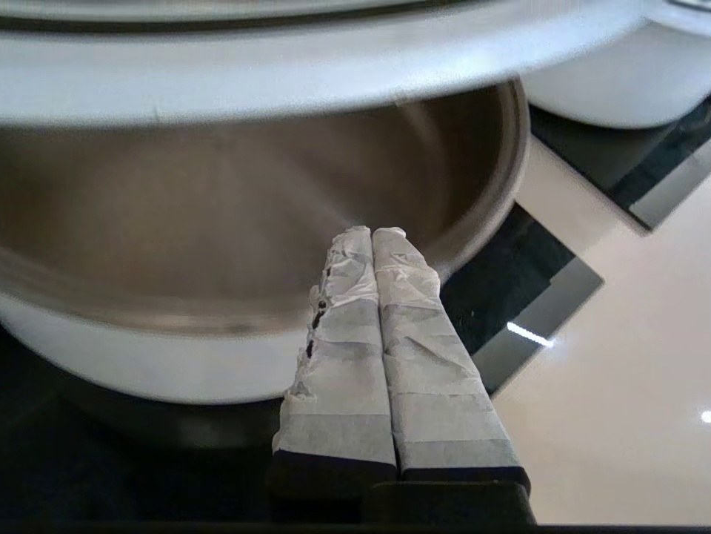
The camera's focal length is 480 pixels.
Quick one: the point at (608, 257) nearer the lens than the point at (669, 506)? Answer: no
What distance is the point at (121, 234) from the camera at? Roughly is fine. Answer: around 0.28 metres
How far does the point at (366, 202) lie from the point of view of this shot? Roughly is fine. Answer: around 0.34 metres
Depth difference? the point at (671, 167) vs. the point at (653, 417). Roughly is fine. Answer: around 0.15 metres
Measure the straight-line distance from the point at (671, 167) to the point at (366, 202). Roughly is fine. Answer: around 0.31 metres
